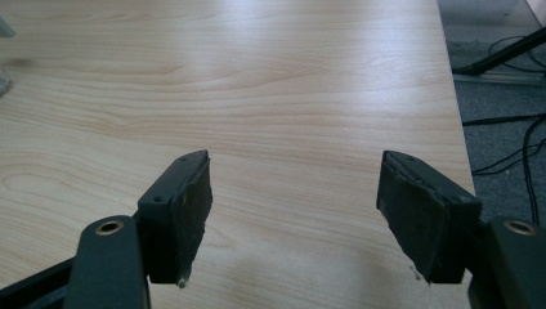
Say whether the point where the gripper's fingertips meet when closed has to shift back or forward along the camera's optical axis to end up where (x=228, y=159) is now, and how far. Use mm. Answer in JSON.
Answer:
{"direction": "forward", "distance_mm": 48}

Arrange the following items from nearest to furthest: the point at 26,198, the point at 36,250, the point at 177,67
1. the point at 36,250
2. the point at 26,198
3. the point at 177,67

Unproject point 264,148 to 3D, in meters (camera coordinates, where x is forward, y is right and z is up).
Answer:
(0.162, -0.005, 0.003)

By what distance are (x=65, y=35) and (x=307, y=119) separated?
0.306 m

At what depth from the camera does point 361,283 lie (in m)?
0.110

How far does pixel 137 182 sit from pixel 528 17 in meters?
1.854

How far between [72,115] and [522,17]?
184.7 centimetres

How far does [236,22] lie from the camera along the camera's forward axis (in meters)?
0.277

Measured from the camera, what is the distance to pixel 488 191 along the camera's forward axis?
79.2cm

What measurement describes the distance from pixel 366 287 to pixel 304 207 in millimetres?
43

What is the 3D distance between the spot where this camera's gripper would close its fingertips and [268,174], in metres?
0.039

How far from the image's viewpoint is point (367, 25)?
0.799 ft

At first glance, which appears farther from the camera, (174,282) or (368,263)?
(368,263)

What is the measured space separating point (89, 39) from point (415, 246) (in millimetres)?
350

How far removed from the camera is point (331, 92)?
189 mm

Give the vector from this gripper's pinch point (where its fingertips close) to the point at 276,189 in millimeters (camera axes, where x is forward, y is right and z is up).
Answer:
(30, -7, -12)

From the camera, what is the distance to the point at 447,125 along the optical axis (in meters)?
0.158

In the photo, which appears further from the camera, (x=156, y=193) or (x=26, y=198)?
(x=26, y=198)

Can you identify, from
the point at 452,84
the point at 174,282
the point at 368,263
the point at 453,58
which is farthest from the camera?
the point at 453,58

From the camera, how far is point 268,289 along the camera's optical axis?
11.2cm

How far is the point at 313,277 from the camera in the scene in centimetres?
11.3

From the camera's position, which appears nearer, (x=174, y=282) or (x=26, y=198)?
(x=174, y=282)

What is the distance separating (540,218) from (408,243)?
0.925 metres

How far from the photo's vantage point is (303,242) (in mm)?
123

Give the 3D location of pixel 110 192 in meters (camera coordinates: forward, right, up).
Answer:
(0.154, -0.090, -0.021)

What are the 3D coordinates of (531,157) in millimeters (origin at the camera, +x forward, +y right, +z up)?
(842, 783, -11)

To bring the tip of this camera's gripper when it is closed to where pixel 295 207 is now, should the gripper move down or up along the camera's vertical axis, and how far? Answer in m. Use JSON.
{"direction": "down", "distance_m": 0.019}
